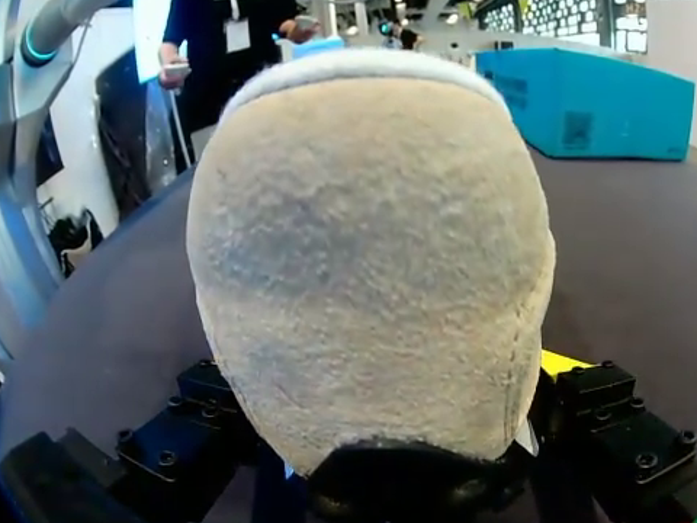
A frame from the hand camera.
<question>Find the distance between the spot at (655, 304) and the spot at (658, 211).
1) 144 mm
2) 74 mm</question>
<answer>1</answer>
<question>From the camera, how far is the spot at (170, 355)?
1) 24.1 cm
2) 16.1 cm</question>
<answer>2</answer>
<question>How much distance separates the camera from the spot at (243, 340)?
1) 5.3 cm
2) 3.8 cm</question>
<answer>1</answer>
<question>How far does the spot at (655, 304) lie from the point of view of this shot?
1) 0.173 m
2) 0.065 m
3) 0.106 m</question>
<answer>3</answer>
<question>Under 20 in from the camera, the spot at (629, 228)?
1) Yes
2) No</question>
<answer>1</answer>
